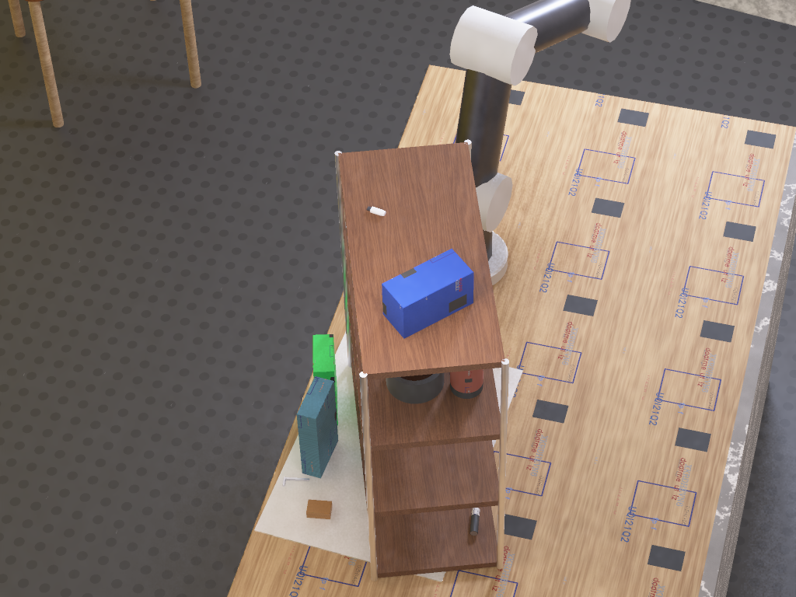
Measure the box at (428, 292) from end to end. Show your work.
True size ≈ 15.0 cm
Opposite edges: (385, 315), (472, 270)
Apparent size = √((472 − 385)² + (315 − 270)²) = 98 px
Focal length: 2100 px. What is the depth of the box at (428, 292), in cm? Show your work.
Depth = focal length × true size ÷ apparent size = 2100 × 15.0 ÷ 98 = 321.4 cm
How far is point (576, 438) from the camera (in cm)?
376.6
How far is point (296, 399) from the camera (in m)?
4.89
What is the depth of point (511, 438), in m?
3.77
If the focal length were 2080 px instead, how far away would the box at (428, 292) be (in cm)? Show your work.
Depth = focal length × true size ÷ apparent size = 2080 × 15.0 ÷ 98 = 318.4 cm
